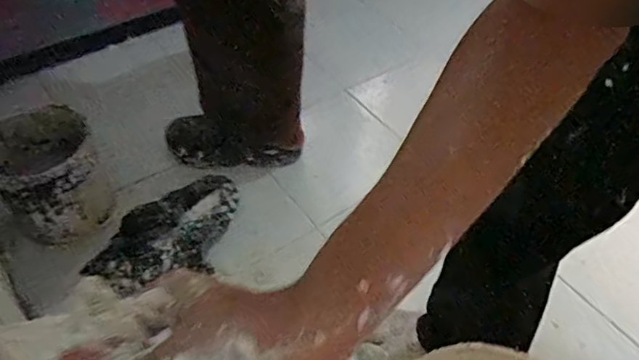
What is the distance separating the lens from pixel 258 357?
0.779 feet

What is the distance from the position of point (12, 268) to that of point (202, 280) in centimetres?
82.9

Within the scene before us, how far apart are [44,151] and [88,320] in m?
0.856

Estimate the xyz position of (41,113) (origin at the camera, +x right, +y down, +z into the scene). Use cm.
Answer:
(-50.1, -12.0, 94.7)

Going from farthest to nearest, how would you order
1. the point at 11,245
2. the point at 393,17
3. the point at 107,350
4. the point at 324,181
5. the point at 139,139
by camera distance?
the point at 393,17 > the point at 324,181 > the point at 139,139 > the point at 11,245 > the point at 107,350

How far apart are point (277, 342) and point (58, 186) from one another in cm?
77.1

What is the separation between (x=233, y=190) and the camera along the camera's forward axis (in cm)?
105.5

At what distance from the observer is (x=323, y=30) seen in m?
1.728

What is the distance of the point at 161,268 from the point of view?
867 mm

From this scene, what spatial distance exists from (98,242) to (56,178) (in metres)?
0.182

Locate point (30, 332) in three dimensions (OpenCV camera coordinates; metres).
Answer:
(-0.148, 0.078, 0.270)

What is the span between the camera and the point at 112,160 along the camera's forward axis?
1.024 meters

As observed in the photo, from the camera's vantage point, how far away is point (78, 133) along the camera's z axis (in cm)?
102.2

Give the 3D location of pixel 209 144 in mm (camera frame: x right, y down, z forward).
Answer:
(-234, -75, 1118)

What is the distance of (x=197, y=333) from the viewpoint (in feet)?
0.808

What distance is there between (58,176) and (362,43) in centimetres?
120.8

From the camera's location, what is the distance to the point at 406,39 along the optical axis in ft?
5.993

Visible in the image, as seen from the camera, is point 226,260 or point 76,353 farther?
point 226,260

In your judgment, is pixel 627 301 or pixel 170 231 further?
pixel 627 301

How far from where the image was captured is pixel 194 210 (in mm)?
989

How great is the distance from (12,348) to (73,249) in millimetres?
772

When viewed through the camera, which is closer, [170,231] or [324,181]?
[170,231]

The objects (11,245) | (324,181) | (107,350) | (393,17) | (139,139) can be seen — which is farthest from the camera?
(393,17)
